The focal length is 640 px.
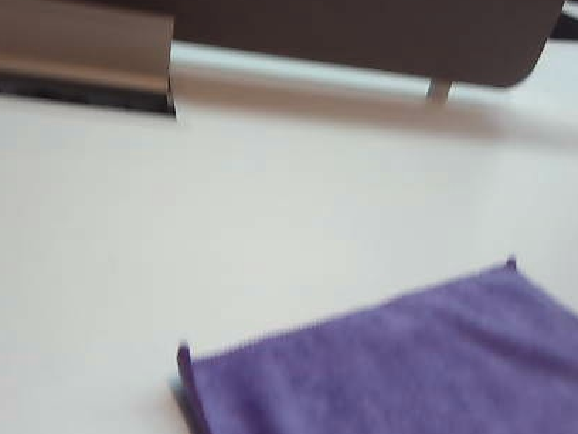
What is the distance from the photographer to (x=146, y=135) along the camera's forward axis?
530mm

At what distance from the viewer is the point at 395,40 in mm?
710

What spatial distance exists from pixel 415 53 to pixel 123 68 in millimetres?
315

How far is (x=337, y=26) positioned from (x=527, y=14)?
0.211 meters

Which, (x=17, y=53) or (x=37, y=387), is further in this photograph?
(x=17, y=53)

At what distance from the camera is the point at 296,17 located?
2.202ft

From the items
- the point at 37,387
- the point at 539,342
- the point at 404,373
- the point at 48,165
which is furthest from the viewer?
the point at 48,165

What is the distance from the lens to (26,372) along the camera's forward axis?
0.967 feet

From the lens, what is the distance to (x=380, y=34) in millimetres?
701

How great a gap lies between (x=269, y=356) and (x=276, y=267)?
0.086 meters

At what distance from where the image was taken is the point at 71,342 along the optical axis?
317mm

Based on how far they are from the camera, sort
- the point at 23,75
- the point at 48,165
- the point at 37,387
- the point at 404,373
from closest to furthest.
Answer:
the point at 37,387
the point at 404,373
the point at 48,165
the point at 23,75

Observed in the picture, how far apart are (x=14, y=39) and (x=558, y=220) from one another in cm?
50.8

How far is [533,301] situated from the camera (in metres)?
0.445

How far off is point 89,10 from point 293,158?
0.234 metres

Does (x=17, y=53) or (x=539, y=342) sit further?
(x=17, y=53)

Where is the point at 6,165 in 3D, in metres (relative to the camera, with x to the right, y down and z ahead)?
(-0.198, -0.036, 0.444)

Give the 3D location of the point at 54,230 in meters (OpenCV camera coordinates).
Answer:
(-0.146, 0.008, 0.393)

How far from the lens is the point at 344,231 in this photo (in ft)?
1.541

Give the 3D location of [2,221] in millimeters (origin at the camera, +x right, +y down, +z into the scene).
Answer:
(-176, 3, 389)

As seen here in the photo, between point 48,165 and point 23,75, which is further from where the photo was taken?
point 23,75

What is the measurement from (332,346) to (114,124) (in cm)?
28.8

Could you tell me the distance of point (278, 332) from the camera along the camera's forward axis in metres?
0.358
